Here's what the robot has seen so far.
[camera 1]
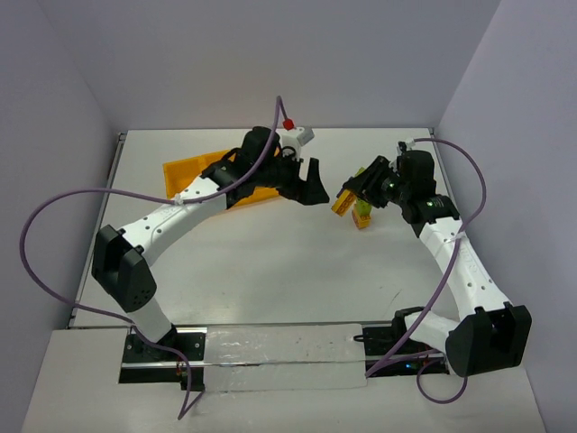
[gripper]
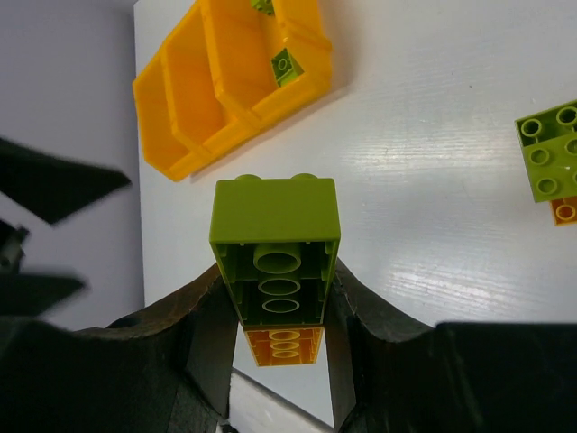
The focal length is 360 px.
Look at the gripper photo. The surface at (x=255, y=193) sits 95 mm from the camera.
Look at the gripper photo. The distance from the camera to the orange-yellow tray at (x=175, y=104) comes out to 502 mm.
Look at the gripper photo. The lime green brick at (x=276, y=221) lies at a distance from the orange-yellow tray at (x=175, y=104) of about 471 mm.
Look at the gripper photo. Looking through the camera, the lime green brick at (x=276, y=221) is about 91 mm away.
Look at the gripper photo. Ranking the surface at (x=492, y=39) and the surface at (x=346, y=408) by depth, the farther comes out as the surface at (x=492, y=39).
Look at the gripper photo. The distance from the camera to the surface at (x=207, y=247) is 612 mm.
